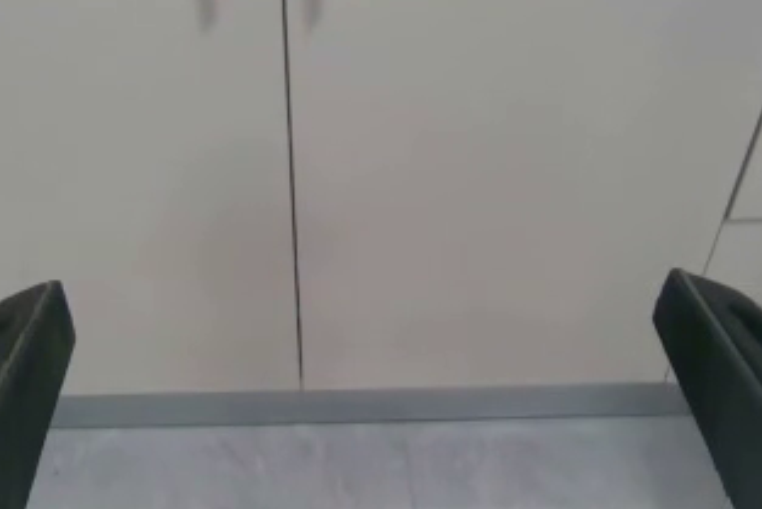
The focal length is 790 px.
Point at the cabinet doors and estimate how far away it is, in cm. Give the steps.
Pixel: (300, 135)
Edge pixels: (293, 140), (753, 140)
Span in the image = 753 - 293 = 460 px
Real span: about 39.7 cm
Depth = focal length * real span / span in the image = 790 * 39.7 / 460 = 68.2 cm
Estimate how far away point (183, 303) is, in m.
0.790
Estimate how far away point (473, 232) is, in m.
0.737
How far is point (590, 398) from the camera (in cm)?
96.2
